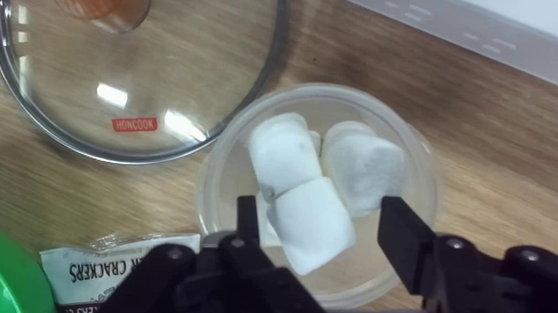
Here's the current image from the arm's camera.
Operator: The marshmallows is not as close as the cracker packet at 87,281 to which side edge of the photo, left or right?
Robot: left
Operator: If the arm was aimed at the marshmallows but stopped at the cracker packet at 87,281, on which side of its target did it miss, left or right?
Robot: left
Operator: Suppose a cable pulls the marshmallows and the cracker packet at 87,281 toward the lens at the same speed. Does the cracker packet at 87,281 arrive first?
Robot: no
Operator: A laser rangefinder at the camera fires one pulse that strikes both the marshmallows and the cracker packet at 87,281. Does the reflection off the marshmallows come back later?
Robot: no
